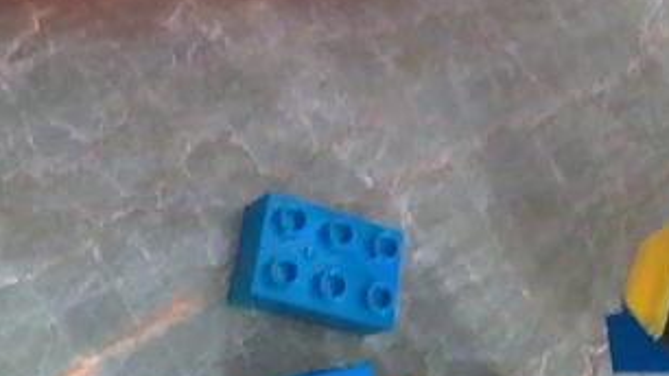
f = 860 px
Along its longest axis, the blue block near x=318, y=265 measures 51 mm.
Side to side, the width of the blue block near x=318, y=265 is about 33 mm.
